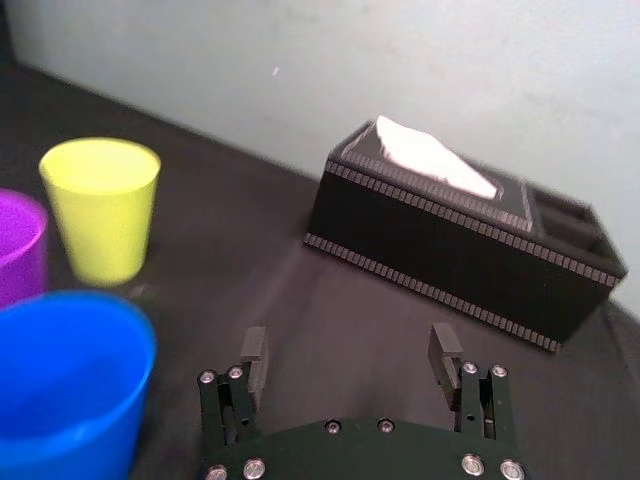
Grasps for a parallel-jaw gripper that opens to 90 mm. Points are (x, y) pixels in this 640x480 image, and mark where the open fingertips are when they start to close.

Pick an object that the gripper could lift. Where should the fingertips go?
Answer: [[27, 204], [173, 202]]

